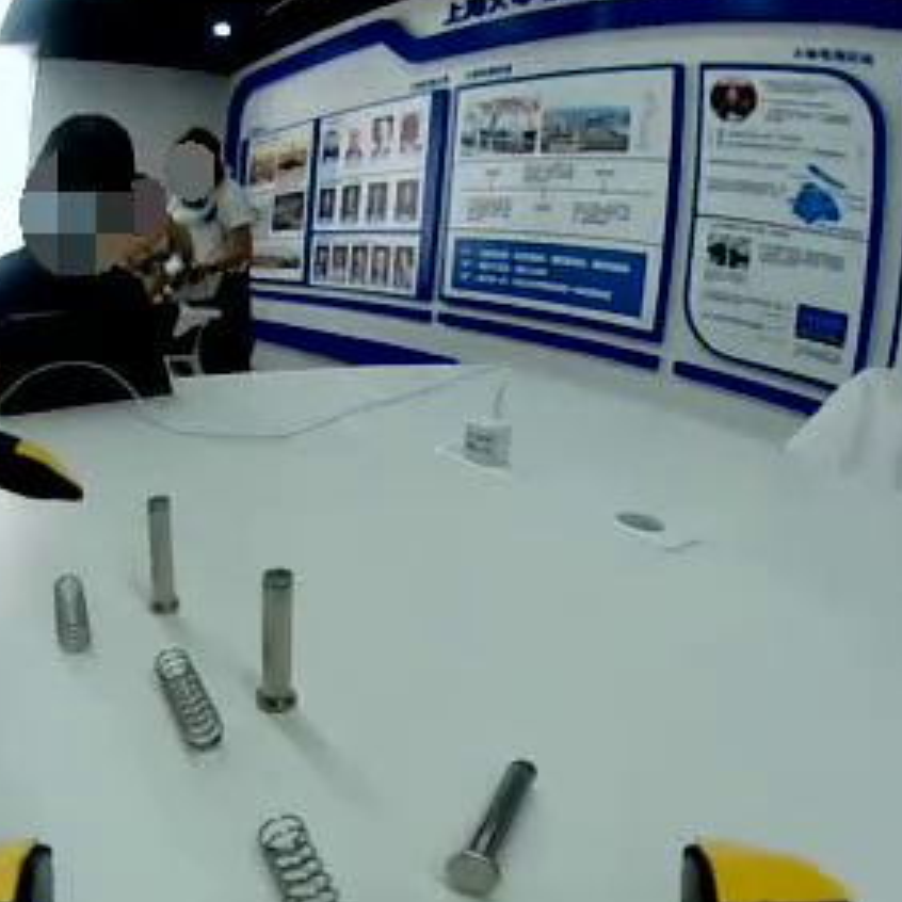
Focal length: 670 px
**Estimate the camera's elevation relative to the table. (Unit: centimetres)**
Approximately 16.7 centimetres

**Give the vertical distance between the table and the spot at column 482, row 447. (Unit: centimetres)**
Approximately 2.0 centimetres

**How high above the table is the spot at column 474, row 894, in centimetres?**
Approximately 0.0 centimetres

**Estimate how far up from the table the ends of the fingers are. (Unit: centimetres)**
Approximately 6.3 centimetres

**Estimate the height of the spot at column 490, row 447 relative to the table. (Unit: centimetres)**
Approximately 2.2 centimetres

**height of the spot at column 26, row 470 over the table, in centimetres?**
Approximately 5.9 centimetres

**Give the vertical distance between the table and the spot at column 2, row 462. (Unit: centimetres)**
Approximately 6.5 centimetres

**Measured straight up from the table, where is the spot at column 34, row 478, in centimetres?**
Approximately 5.5 centimetres

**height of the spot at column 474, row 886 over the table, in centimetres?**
Approximately 0.0 centimetres

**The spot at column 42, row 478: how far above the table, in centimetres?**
Approximately 5.4 centimetres

